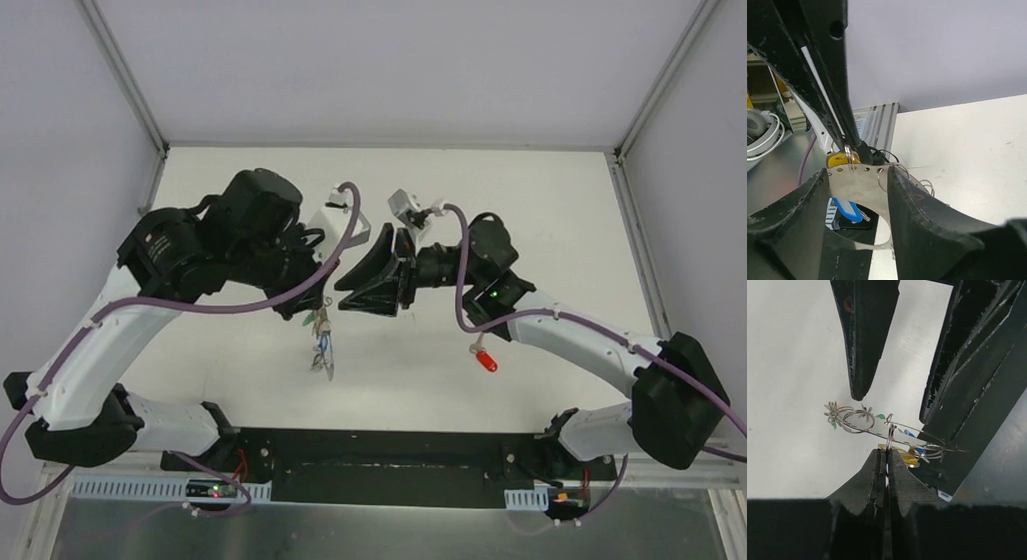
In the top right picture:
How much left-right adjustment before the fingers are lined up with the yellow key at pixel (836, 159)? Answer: left by 1.5 cm
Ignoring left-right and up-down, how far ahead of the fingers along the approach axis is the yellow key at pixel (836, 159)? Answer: approx. 2.1 cm
